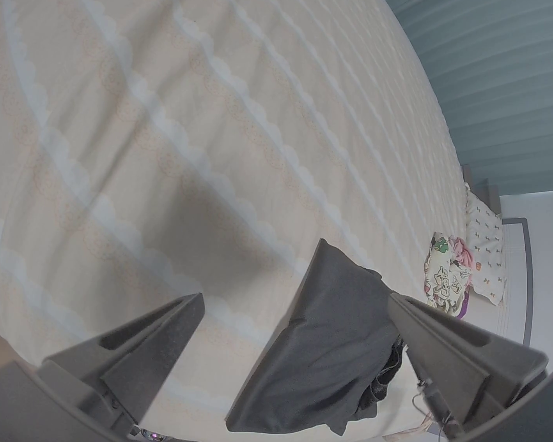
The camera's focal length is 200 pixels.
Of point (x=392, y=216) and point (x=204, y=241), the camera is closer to point (x=204, y=241).
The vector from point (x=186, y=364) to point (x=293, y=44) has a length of 36cm.
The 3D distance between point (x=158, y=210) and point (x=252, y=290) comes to 10cm.
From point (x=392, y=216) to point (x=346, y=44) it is 33cm.
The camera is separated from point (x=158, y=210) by 13cm.
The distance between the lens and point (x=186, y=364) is 14cm.
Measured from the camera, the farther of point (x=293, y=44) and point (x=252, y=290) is point (x=293, y=44).
